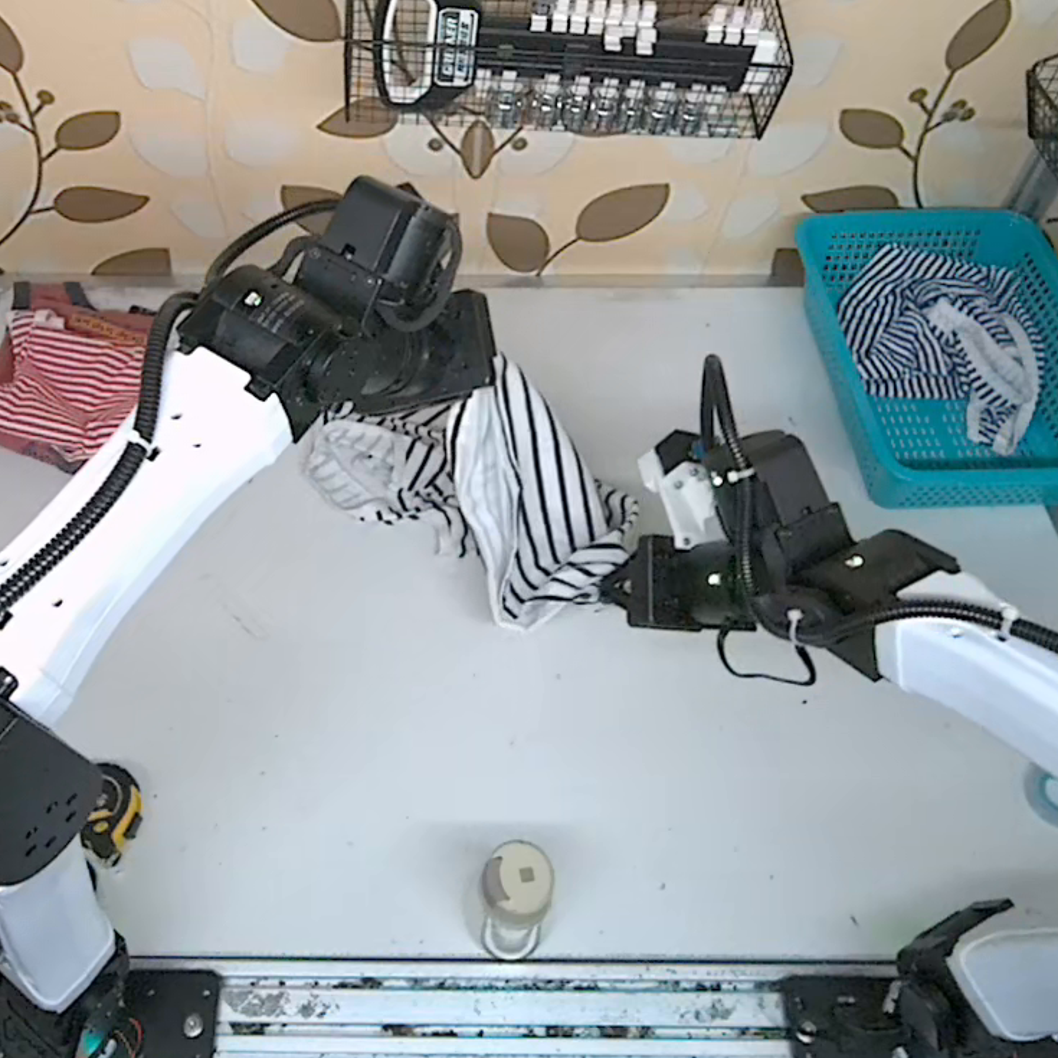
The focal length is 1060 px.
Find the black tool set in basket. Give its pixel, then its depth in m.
(553, 55), 0.851 m
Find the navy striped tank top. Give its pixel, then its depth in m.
(917, 326), 1.138 m
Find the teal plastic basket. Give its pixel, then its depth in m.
(976, 364), 1.094 m
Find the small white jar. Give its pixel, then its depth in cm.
(518, 878), 72.2 cm
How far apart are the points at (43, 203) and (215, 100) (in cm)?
25.3
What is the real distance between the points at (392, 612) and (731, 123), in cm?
52.5
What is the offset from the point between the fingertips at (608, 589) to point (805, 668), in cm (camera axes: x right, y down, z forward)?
10.4, 2.4, -15.1
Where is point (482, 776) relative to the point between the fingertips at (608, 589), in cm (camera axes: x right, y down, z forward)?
-9.9, 16.5, 3.6
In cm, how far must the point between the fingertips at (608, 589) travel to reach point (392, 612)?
21.2
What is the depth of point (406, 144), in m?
1.12
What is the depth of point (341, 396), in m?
0.54
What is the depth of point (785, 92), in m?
0.86
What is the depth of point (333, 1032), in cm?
77.0
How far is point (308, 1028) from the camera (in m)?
0.77
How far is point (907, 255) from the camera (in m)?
1.16
